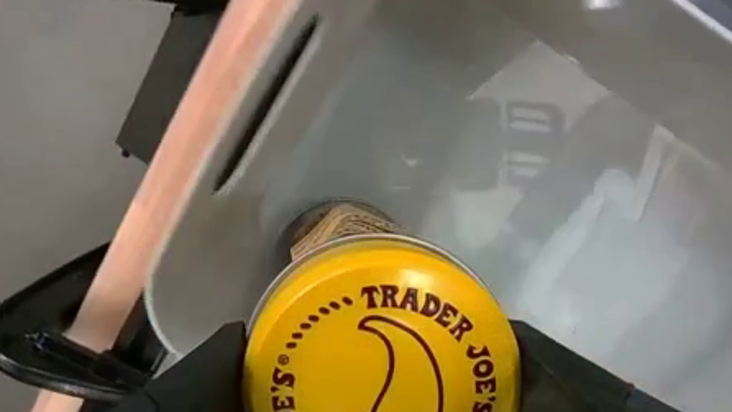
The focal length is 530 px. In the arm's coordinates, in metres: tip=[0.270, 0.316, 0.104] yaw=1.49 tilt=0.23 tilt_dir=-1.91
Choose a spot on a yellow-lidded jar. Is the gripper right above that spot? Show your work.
Yellow-lidded jar: at (383, 389)
Spot straight below the gripper: (370, 351)
Gap right in the picture ≈ 0.006 m
Gap up in the picture ≈ 0.005 m (measured in the arm's xy plane; from this camera angle, the point appears below the landing spot)
Picture right, in the arm's axes = (cos(yaw), sin(yaw)) = (cos(1.49), sin(1.49)) = (0.081, 0.997)
Picture up, in the arm's axes = (-sin(yaw), cos(yaw)) = (-0.997, 0.081)
Move = gap right × picture right + gap up × picture up = 0.006 × (0.081, 0.997) + 0.005 × (-0.997, 0.081) = (-0.004, 0.006) m
New position = tip + move = (0.270, 0.316) + (-0.004, 0.006) = (0.266, 0.322) m
Length of the move = √((-0.004)² + 0.006²) = 0.007 m
Lined up (within 0.02 m)? 0.007 < 0.02, so yes
